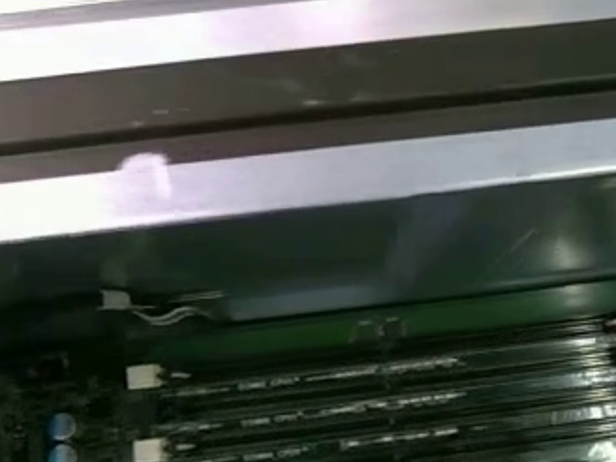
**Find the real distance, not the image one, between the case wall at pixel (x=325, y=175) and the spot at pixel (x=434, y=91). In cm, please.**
approximately 1.6 cm

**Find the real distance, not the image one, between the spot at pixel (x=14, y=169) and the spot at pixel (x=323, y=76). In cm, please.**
approximately 3.6 cm

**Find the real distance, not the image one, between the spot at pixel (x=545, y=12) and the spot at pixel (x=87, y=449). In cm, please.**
approximately 21.7 cm

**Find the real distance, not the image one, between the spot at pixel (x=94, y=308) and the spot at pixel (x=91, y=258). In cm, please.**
approximately 3.3 cm

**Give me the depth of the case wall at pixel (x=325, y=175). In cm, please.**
approximately 8.2 cm

